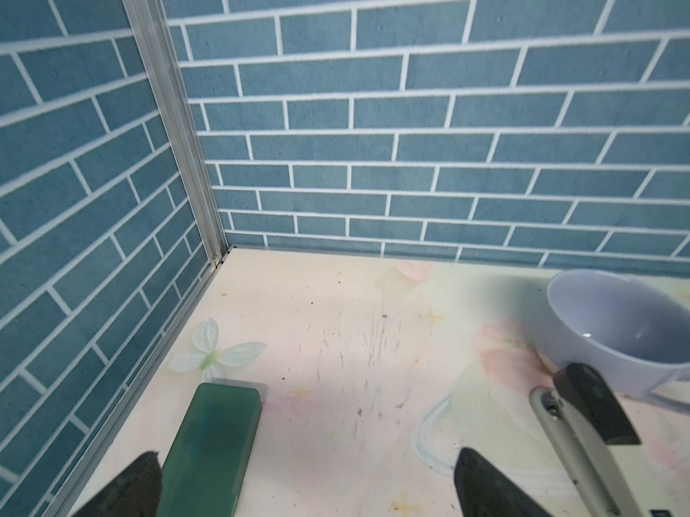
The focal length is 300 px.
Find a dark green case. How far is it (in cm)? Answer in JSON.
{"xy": [205, 463], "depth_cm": 26.7}
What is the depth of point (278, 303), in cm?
42.7
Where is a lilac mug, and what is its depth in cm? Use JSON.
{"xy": [610, 323], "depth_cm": 32.3}
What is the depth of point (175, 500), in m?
0.25
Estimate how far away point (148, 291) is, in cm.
43.7
